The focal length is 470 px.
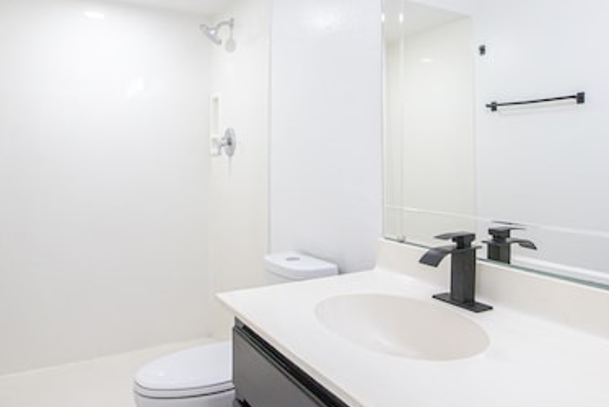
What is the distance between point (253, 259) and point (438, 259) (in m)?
1.64

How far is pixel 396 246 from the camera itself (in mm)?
1494

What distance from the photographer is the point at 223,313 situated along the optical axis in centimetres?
296

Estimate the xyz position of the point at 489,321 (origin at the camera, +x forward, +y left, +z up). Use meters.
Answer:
(1.02, -0.41, -0.26)

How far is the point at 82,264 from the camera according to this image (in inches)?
112

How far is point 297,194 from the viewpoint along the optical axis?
2.12 m

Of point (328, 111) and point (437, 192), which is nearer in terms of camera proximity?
point (437, 192)

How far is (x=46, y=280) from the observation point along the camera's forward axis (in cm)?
277

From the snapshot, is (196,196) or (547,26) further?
(196,196)

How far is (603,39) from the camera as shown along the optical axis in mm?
947

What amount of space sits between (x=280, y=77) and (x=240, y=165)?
26.4 inches

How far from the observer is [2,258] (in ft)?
8.72

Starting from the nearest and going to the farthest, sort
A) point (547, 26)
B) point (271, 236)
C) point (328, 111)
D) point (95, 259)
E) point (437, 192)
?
point (547, 26) → point (437, 192) → point (328, 111) → point (271, 236) → point (95, 259)

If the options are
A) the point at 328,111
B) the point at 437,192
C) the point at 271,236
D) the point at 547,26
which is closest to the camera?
the point at 547,26

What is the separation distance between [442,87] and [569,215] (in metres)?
0.55

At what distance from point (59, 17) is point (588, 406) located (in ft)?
9.77

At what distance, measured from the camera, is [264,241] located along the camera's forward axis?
2440 millimetres

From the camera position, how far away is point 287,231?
222 centimetres

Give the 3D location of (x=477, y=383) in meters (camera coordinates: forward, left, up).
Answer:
(0.74, -0.28, -0.29)

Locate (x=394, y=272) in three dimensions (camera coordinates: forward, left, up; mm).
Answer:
(1494, -296, -220)

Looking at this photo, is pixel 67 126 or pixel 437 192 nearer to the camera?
pixel 437 192

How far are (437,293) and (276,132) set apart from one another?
4.30ft

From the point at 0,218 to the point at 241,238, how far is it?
1.28 m
